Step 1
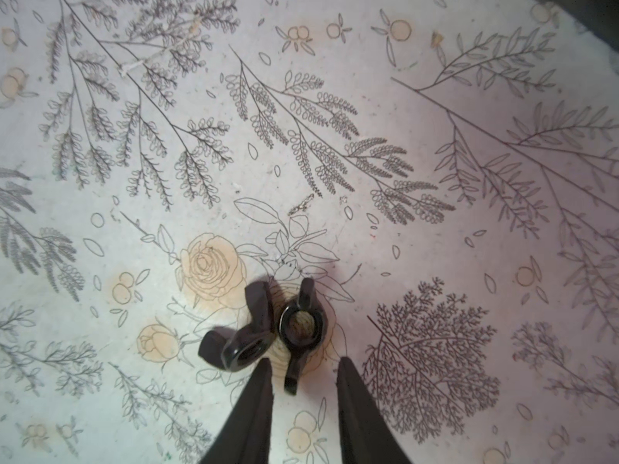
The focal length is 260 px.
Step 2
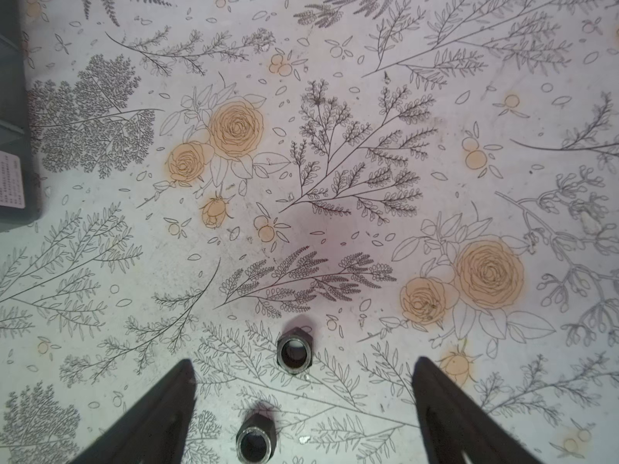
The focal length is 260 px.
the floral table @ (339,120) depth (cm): 17.2
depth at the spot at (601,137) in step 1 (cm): 10.6
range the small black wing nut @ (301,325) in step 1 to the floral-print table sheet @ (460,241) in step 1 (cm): 7.4
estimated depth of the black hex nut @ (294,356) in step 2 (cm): 16.1
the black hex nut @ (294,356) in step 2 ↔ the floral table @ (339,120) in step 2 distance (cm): 14.4
